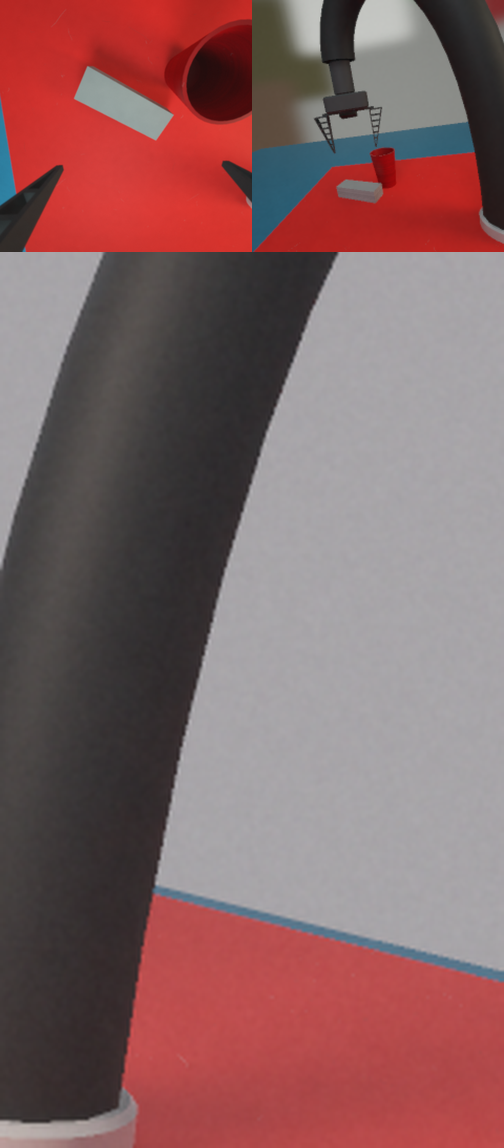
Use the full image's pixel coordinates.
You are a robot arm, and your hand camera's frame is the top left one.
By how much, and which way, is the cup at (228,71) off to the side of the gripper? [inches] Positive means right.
3.7
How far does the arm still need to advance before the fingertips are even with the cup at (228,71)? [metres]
0.079
